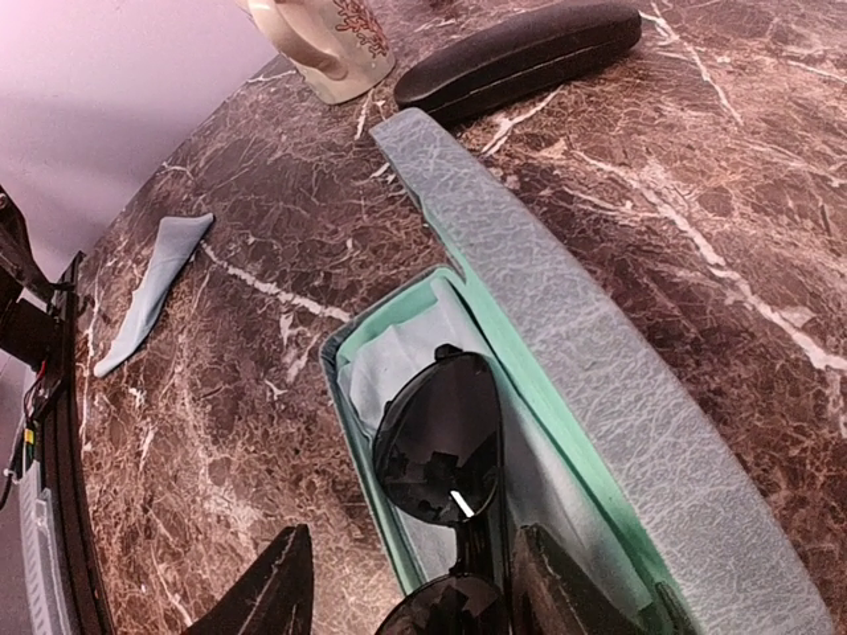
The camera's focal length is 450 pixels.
The cloth at (178, 238) — how far ahead of the fingertips along the approach axis, in centimetres? No need to be exact.
Answer:
26 cm
can u tell if the case at (695, 528) is left or right of gripper
Answer:
right
What direction, left or right, puts the gripper in line with the cloth at (178, 238)?
Answer:
left
How far into the scene is the case at (695, 528), counting from the camera, in centimetres? No need to be exact.
Answer:
5 cm
